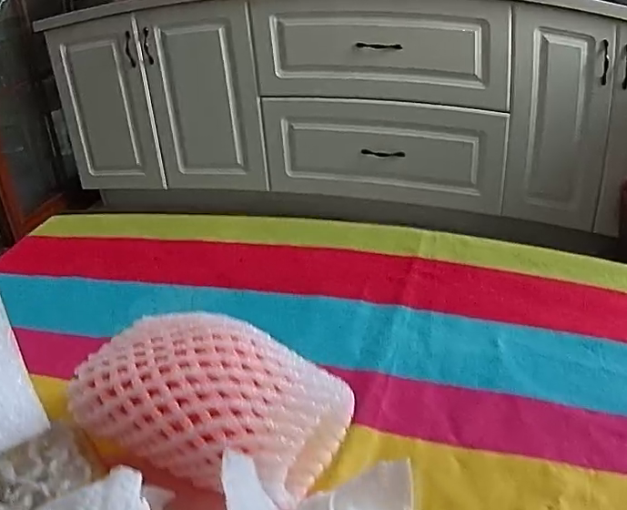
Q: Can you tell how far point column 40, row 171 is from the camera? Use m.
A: 2.05 m
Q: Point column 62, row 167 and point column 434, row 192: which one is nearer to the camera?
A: Point column 434, row 192
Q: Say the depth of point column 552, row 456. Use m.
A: 0.24 m
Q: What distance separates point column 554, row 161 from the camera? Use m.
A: 1.53 m
